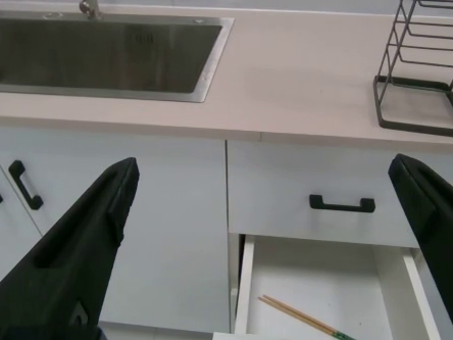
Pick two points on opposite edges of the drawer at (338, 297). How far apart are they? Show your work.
Actual size ≈ 32.1 cm
Opposite edges: (239, 292), (427, 302)
Apparent size = sqrt((427 - 239)^2 + (302 - 292)^2) = 188 px
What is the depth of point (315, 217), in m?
0.567
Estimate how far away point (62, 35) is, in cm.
83.7
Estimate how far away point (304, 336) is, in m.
0.656
